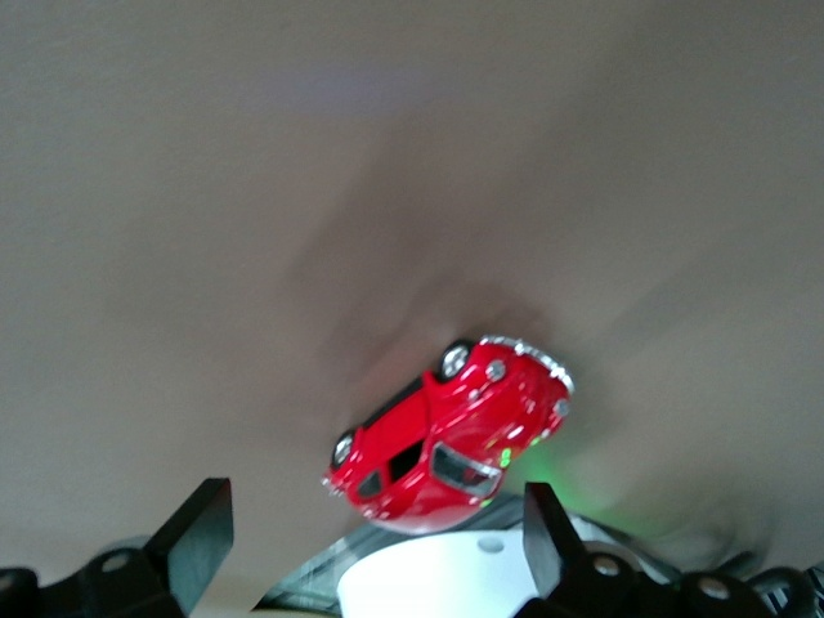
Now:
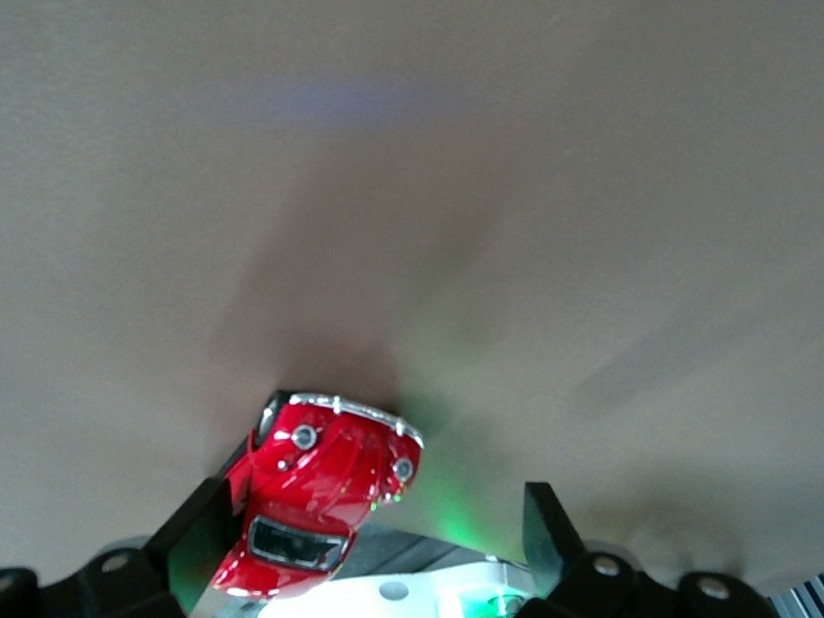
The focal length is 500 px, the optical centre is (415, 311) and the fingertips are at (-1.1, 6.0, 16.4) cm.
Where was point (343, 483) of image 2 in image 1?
[512, 418]
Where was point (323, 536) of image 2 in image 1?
[484, 467]
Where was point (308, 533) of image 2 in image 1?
[473, 463]
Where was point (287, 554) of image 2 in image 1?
[455, 479]
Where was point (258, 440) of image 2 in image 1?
[445, 376]
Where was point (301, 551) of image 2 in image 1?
[466, 478]
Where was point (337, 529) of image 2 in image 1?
[495, 462]
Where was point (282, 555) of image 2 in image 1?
[452, 480]
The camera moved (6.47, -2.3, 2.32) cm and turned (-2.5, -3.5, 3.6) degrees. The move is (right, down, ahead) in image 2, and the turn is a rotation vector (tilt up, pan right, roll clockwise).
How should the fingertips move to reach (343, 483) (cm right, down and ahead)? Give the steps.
In image 1: (512, 418)
Lens distortion: small
Without the rotation = (512, 418) rotated by (2.5, 3.5, -3.6) degrees = (549, 389)
Disparity in x = 549 - 343 = 206 px
Pixels from centre = 549 - 415 = 134 px
Depth = (focal length * move right - pixels from centre * move ahead) / disparity = (500 * 6.47 - 134 * 2.32) / 206 = (3235 - 310.88) / 206 = 2924.12 / 206 = 14.2 cm
Right of the camera = (x - centre x) * depth / focal length = (343 - 415) * 14.2 / 500 = -2.0 cm
Down from the camera = (y - centre y) * depth / focal length = (483 - 311) * 14.2 / 500 = 4.9 cm
Offset = (right, down, depth) - fingertips = (-2.0, 4.9, 14.2) - (-1.1, 6.0, 16.4) = (-0.9, -1.1, -2.2) cm
Is that point where the fingertips would close? maybe
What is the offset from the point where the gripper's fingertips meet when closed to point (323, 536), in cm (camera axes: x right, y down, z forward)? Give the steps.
In image 1: (484, 467)
Lens distortion: small
Without the rotation = (484, 467) rotated by (2.5, 3.5, -3.6) degrees = (523, 439)
Disparity in x = 523 - 323 = 200 px
Pixels from centre = 523 - 415 = 108 px
Depth = (focal length * move right - pixels from centre * move ahead) / disparity = (500 * 6.47 - 108 * 2.32) / 200 = (3235 - 250.56) / 200 = 2984.44 / 200 = 14.9 cm
Right of the camera = (x - centre x) * depth / focal length = (323 - 415) * 14.9 / 500 = -2.7 cm
Down from the camera = (y - centre y) * depth / focal length = (536 - 311) * 14.9 / 500 = 6.7 cm
Offset = (right, down, depth) - fingertips = (-2.7, 6.7, 14.9) - (-1.1, 6.0, 16.4) = (-1.6, 0.7, -1.5) cm
Is that point where the fingertips would close? yes
